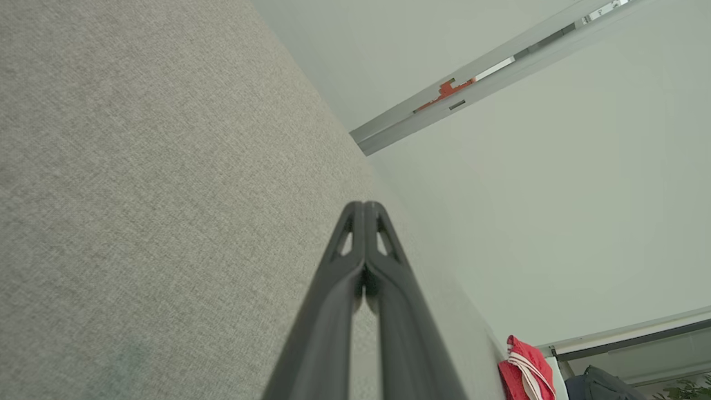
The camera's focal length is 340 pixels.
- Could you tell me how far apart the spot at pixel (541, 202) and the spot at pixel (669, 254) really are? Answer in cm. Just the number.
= 40.3
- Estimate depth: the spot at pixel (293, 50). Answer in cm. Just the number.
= 70.5
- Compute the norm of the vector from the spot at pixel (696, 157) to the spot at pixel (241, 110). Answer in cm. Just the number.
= 95.1
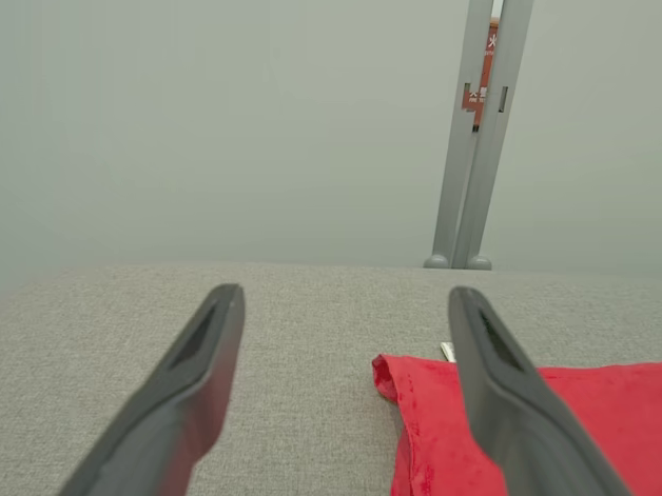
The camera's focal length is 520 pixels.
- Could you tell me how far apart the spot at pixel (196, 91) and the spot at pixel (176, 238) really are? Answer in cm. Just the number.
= 23.4
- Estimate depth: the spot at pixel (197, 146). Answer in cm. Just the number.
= 75.8
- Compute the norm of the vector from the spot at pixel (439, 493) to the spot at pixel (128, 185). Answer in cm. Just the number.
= 68.0
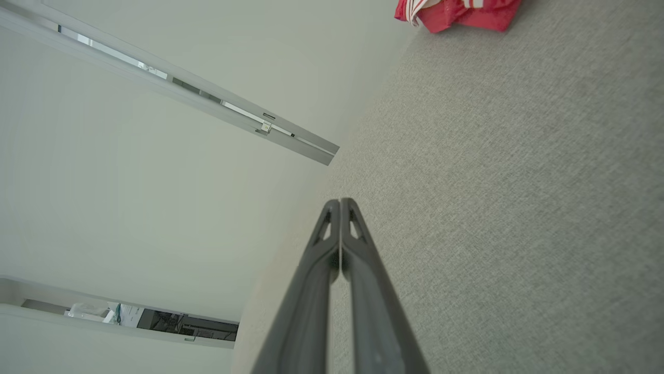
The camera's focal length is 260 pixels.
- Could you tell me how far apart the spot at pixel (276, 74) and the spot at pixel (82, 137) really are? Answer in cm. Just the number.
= 59.0
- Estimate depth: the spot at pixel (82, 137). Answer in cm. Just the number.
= 69.9
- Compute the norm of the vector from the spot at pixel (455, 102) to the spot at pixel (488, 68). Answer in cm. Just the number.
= 3.6
